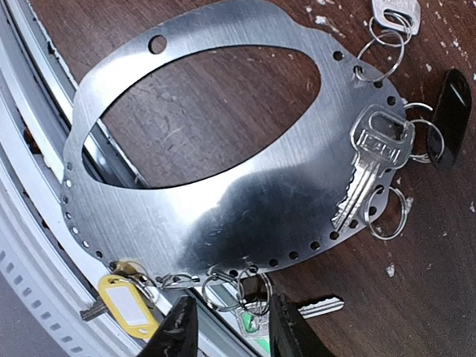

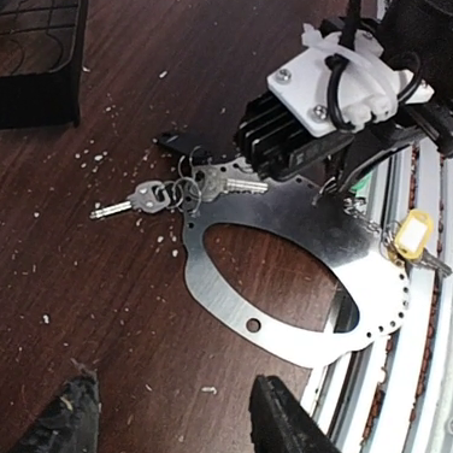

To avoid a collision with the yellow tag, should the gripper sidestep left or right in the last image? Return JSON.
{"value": "left"}
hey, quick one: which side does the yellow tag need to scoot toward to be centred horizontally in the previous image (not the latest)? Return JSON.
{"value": "right"}
